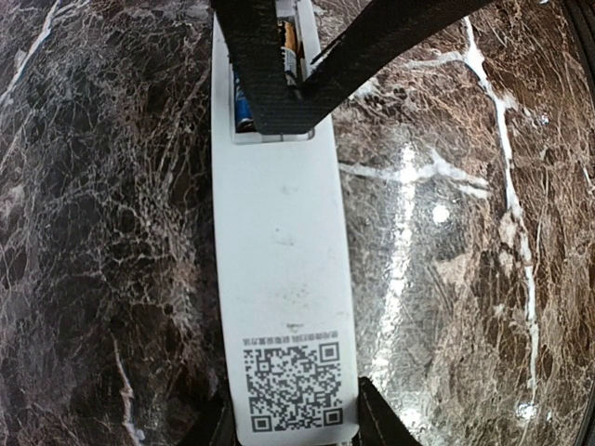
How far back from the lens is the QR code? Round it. 3in.
